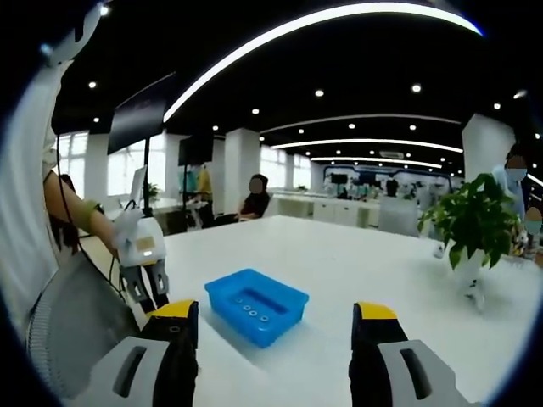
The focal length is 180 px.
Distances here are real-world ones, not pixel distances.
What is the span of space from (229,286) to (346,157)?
5726 millimetres

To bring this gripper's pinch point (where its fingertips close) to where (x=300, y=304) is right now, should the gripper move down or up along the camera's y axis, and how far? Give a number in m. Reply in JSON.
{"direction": "down", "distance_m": 0.082}

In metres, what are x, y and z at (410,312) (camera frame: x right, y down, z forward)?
(0.300, 0.208, 0.266)

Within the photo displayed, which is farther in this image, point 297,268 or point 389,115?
point 389,115

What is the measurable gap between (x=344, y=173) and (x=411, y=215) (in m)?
4.295

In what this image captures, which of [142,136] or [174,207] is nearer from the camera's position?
[142,136]

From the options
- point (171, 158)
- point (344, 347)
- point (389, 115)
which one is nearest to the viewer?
point (344, 347)

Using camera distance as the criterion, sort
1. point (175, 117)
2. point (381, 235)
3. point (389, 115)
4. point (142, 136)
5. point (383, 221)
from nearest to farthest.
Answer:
point (142, 136) < point (381, 235) < point (383, 221) < point (389, 115) < point (175, 117)

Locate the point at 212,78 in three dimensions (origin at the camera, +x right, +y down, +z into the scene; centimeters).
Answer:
(-81.4, -185.6, 173.8)

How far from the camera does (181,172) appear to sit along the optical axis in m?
1.909

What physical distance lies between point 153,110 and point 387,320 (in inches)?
40.40

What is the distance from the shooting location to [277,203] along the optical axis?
11.358ft

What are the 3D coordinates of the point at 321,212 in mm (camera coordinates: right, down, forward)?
(803, -92, 2913)

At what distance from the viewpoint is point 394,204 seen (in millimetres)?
1468

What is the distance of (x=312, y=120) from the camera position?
3.619 metres

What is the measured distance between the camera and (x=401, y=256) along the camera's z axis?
0.578 metres

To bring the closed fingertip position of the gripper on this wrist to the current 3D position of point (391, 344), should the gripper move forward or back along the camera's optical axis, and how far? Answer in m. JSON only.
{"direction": "back", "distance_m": 0.057}

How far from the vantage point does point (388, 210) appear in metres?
1.471

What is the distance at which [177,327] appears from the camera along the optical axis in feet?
0.313

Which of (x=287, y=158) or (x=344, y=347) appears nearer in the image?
(x=344, y=347)

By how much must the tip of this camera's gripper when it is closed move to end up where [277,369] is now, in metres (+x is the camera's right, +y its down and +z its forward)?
(0.001, 0.153, 0.061)

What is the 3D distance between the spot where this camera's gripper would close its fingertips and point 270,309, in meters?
0.235

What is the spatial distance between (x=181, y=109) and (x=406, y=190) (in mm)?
6117

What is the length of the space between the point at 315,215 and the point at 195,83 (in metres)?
2.822

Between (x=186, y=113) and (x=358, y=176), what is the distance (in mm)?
5111

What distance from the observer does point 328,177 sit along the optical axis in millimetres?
5281

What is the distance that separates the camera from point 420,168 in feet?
12.333
